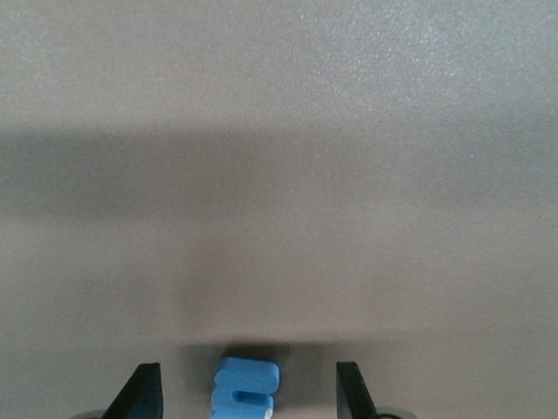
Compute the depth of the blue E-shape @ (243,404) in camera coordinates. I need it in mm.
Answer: 154 mm
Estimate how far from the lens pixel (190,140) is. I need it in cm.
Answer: 14.4 cm
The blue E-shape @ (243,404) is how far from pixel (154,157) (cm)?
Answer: 9.3 cm
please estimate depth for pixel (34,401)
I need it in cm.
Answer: 16.5 cm
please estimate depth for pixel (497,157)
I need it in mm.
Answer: 148 mm
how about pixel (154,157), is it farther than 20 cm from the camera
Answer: no
